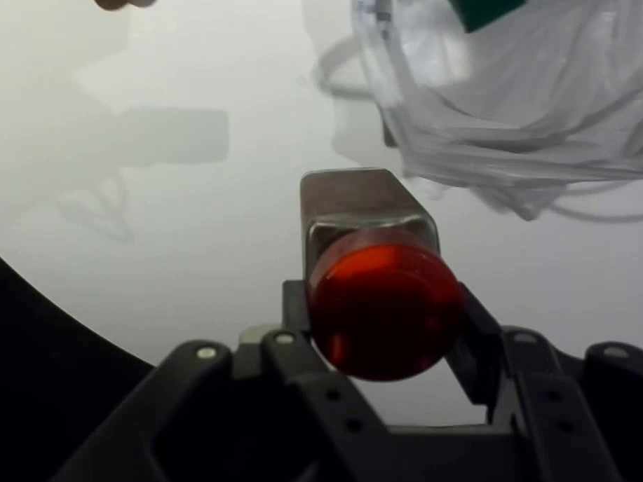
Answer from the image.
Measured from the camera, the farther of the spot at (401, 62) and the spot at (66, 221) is the spot at (66, 221).
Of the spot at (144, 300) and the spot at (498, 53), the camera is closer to the spot at (498, 53).
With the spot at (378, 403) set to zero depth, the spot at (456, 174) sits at -33.5 centimetres.
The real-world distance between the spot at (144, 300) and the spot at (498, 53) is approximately 45.4 centimetres.
